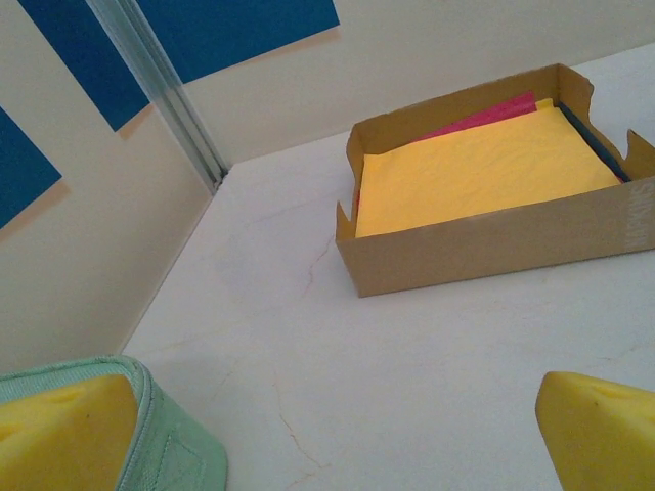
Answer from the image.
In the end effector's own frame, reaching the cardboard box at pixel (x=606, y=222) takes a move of 166 millimetres to the right, 21 millimetres down and 156 millimetres forward.
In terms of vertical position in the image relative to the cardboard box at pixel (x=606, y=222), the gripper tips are further down.
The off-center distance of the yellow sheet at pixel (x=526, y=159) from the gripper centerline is 172 millimetres to the right.
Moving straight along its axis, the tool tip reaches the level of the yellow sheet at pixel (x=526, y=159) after 284 millimetres.
